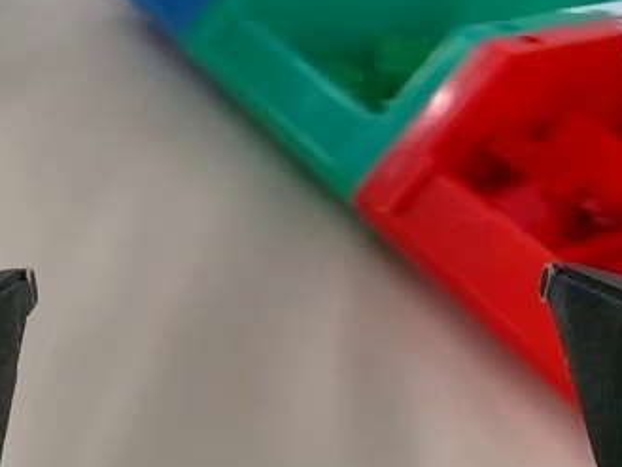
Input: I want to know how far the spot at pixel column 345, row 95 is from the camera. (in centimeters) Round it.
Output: Estimated at 27 cm.
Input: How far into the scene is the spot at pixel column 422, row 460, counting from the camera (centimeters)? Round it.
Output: It's roughly 20 cm from the lens.
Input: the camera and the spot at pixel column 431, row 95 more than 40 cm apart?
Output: no
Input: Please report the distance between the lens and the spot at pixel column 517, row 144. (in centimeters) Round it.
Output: The camera is 26 cm from the spot at pixel column 517, row 144.
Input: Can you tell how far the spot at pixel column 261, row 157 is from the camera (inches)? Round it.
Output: The spot at pixel column 261, row 157 sits about 12 in away.
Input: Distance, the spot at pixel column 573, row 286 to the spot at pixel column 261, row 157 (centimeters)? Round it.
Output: It's about 21 cm.
